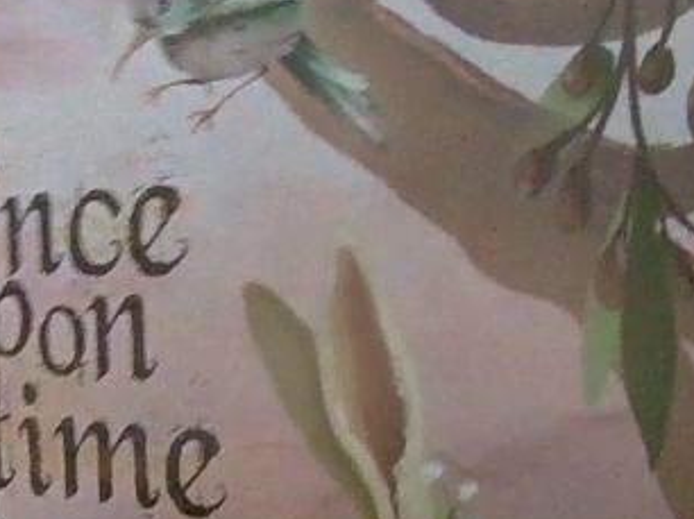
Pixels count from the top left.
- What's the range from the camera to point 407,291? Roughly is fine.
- 4 inches
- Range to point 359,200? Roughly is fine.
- 4 inches
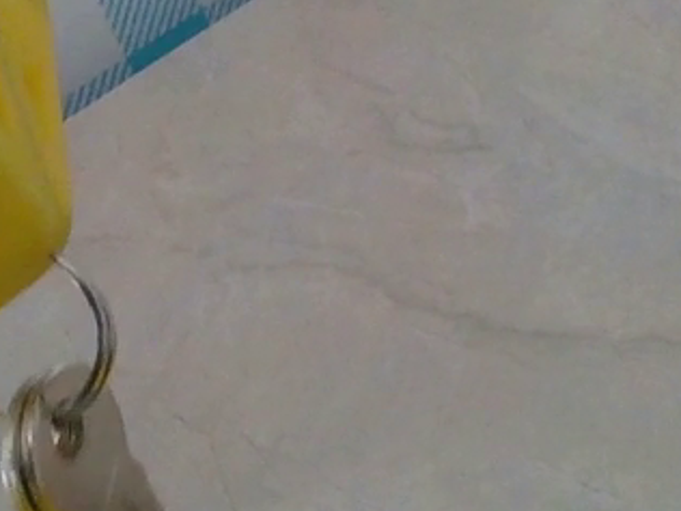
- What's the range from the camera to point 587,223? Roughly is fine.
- 17 inches
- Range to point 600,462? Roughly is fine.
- 14 inches
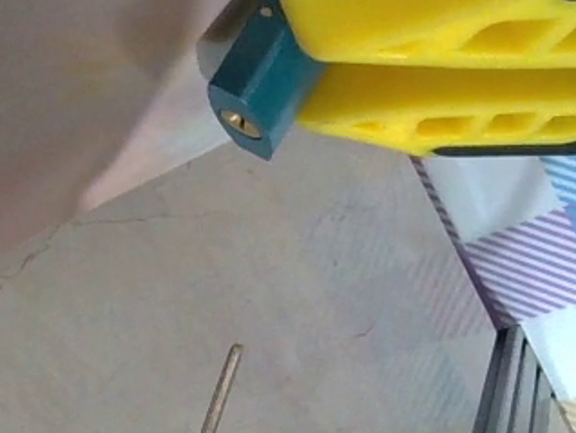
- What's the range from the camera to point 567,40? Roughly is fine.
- 4 inches
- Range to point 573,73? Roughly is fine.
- 5 inches
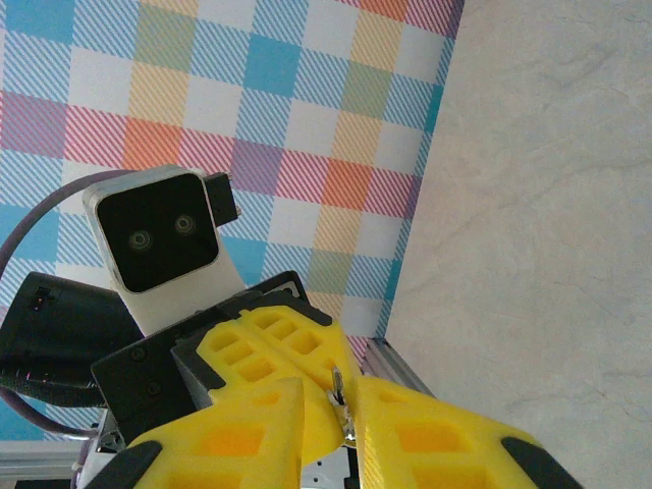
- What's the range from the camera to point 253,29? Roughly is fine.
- 26 inches
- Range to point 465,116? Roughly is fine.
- 24 inches
